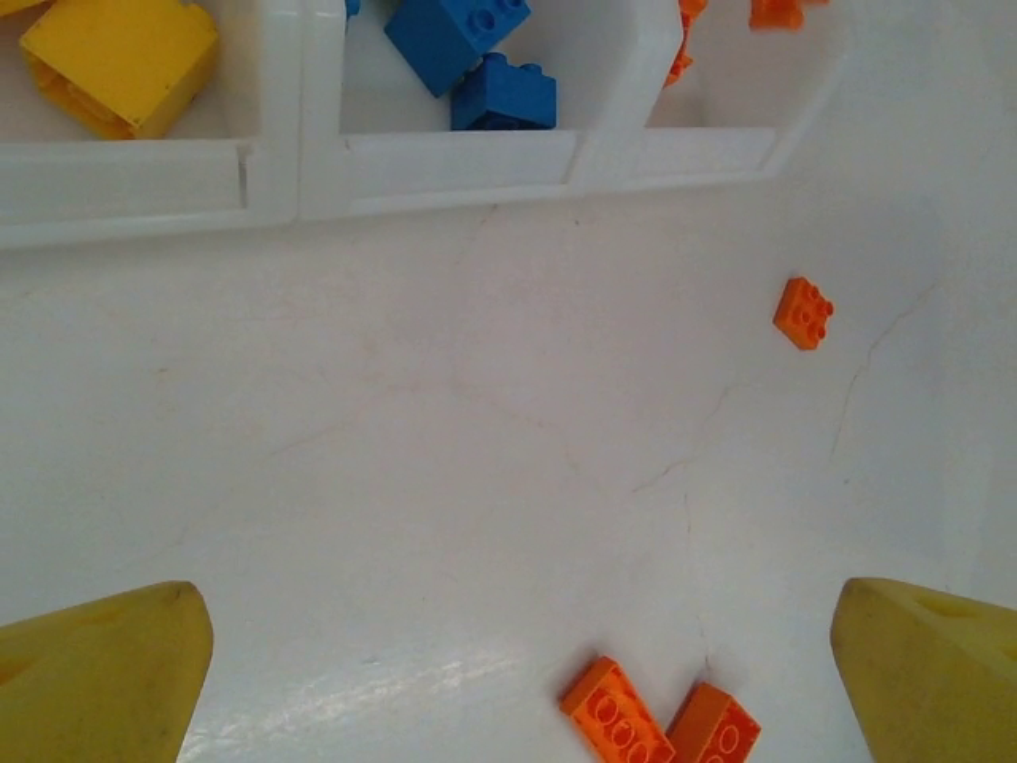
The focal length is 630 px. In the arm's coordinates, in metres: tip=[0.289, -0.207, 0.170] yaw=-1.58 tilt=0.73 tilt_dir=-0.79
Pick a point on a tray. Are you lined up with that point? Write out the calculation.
Tray: pixel (461, 169)
Where the gripper would land if lowered vertically: (291, 499)
Offset right in the image: about 0.048 m
Offset up in the image: about 0.114 m
Image right, in the arm's axes = (cos(yaw), sin(yaw)) = (cos(-1.58), sin(-1.58)) = (-0.009, -1.000)
Image up, in the arm's axes = (-sin(yaw), cos(yaw)) = (1.000, -0.009)
Move = offset right * image right + offset up * image up = 0.048 * (-0.009, -1.000) + 0.114 * (1.000, -0.009) = (0.114, -0.049) m
Goal = tip + move = (0.289, -0.207) + (0.114, -0.049) = (0.403, -0.256) m
Distance to move = sqrt(0.114^2 + (-0.049)^2) = 0.124 m
Lined up (within 0.02 m)? 0.124 >= 0.02, so no
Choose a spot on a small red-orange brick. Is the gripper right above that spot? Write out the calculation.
Small red-orange brick: pixel (804, 313)
Where the gripper would land if lowered vertically: (291, 499)
Offset right in the image: about 0.280 m
Offset up in the image: about 0.084 m
Image right, in the arm's axes = (cos(yaw), sin(yaw)) = (cos(-1.58), sin(-1.58)) = (-0.009, -1.000)
Image up, in the arm's axes = (-sin(yaw), cos(yaw)) = (1.000, -0.009)
Move = offset right * image right + offset up * image up = 0.280 * (-0.009, -1.000) + 0.084 * (1.000, -0.009) = (0.081, -0.281) m
Goal = tip + move = (0.289, -0.207) + (0.081, -0.281) = (0.370, -0.488) m
Distance to move = sqrt(0.081^2 + (-0.281)^2) = 0.292 m
Lined up (within 0.02 m)? 0.292 >= 0.02, so no
